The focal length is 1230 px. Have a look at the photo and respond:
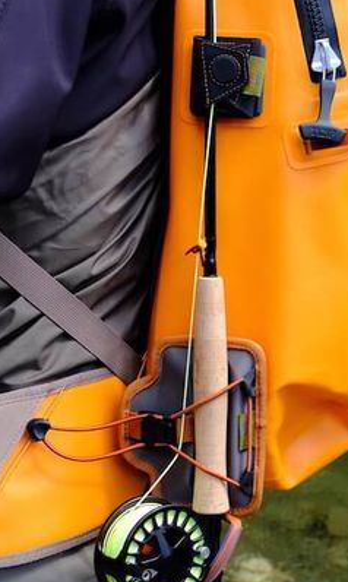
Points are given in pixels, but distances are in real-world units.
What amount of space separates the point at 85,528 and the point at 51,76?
24.9 inches

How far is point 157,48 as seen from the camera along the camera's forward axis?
1711mm

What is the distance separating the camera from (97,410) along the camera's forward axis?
1730 millimetres

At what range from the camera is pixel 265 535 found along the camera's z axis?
14.0 feet

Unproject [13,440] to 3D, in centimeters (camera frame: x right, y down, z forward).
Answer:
(-21, 20, 164)

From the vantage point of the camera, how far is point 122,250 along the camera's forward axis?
68.9 inches

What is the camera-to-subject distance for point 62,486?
1695 mm

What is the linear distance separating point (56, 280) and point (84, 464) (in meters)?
0.26

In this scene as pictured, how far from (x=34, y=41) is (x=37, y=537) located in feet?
2.18

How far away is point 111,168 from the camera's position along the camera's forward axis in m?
1.69

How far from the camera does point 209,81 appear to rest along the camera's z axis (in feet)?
5.29

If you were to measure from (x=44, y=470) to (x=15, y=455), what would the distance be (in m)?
0.05

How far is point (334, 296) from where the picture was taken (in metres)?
1.70

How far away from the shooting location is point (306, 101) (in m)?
1.65

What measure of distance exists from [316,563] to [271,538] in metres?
0.21

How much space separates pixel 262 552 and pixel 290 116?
2746 millimetres

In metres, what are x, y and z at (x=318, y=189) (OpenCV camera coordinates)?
(0.20, -0.14, 1.67)

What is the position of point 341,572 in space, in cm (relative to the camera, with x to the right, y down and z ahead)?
(54, 90, 403)
